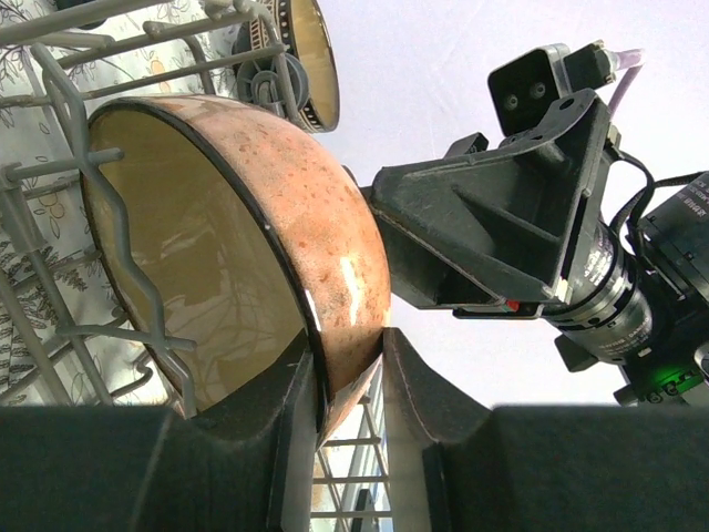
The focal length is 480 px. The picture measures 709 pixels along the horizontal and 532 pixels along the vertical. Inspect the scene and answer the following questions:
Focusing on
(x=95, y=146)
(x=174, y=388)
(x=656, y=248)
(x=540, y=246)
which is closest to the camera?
(x=95, y=146)

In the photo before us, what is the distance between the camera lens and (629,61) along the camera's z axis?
0.264 meters

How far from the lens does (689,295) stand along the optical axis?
25.4 cm

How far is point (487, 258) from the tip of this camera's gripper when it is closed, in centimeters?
6.3

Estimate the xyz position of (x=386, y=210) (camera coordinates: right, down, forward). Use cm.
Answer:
(1.1, -1.9, 16.6)

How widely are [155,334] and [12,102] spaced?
100 millimetres

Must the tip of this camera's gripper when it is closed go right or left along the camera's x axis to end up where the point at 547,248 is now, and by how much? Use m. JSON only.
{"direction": "right", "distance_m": 0.077}

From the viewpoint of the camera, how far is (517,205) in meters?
0.197

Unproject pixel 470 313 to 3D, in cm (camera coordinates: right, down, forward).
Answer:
(5.6, 2.3, 23.0)

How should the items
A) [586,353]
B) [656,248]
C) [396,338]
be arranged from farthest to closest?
[586,353], [656,248], [396,338]

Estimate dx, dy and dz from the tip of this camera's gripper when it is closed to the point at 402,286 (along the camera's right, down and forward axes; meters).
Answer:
(0.023, -0.011, 0.076)

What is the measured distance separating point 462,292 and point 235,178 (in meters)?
0.138

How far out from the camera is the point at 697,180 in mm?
244

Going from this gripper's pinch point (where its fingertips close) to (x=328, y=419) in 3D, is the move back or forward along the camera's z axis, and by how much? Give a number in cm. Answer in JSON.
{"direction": "back", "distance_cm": 2.2}

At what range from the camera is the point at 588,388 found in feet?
2.266

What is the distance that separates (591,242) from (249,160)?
156mm

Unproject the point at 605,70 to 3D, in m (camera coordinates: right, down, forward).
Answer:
(0.131, -0.102, 0.245)

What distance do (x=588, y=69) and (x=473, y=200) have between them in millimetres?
130

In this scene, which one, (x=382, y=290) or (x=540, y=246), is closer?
(x=382, y=290)

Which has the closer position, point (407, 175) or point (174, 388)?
point (407, 175)

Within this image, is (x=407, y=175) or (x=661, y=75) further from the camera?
(x=661, y=75)

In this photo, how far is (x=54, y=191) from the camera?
0.186 metres

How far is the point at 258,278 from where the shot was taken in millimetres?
194

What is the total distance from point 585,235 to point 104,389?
0.685ft

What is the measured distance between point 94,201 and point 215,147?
9.5 centimetres

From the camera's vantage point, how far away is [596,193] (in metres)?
0.207

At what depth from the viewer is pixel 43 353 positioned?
0.172m
